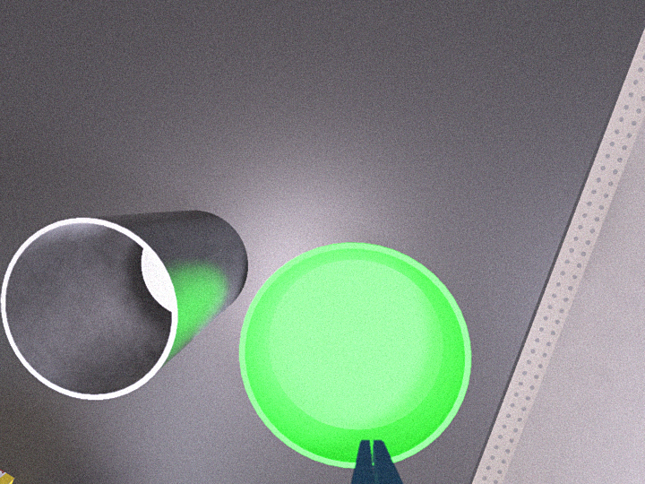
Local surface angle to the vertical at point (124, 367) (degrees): 1
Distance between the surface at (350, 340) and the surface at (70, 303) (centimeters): 10.3
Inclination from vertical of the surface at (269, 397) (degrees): 24
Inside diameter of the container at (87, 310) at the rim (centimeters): 4.5
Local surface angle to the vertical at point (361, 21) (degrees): 90
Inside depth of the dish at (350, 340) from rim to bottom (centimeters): 1.5
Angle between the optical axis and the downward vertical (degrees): 8
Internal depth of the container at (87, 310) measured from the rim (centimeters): 8.0
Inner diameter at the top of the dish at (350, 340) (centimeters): 8.2
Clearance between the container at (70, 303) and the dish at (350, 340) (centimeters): 0.8
